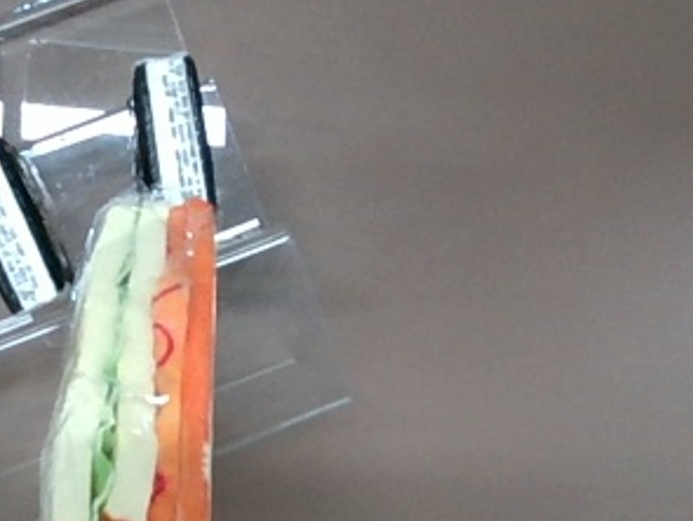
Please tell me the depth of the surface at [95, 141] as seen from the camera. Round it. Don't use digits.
fifty centimetres
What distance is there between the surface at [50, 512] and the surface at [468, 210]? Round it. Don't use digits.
thirty-six centimetres
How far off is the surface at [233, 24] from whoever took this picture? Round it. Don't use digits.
fifty-two centimetres
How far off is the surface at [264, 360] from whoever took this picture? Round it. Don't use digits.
fifty-two centimetres
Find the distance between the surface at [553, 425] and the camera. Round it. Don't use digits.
fifty-six centimetres
